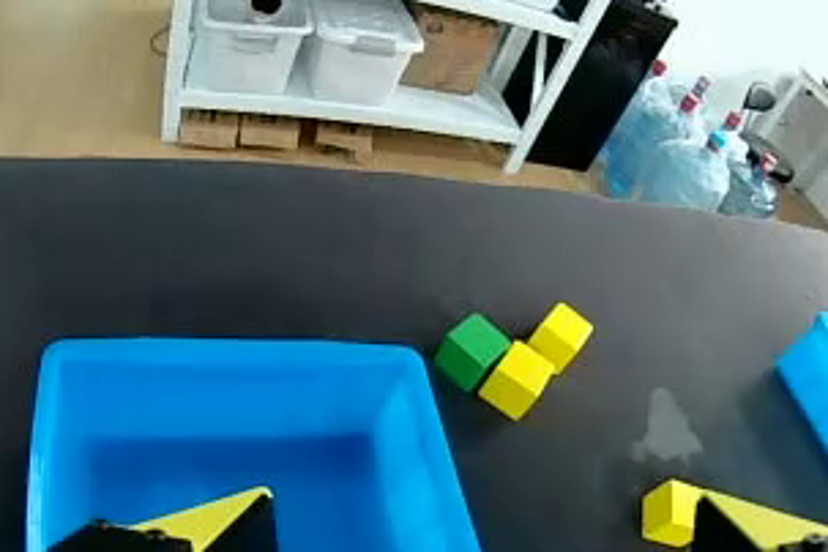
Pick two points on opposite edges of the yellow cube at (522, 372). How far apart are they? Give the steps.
Physical size ≈ 3.9 cm
Edge pixels: (498, 406), (537, 353)
Size in pixels = √((537 - 498)² + (406 - 353)²) = 66 px
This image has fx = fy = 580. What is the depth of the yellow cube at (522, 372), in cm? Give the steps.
Distance from the camera = focal length · physical size / size in pixels = 580 · 3.9 / 66 = 34.3 cm
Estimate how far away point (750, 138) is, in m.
2.016
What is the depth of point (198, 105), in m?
1.358
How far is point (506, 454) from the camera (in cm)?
32.9
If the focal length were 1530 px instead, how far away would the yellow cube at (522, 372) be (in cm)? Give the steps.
Distance from the camera = focal length · physical size / size in pixels = 1530 · 3.9 / 66 = 90.4 cm
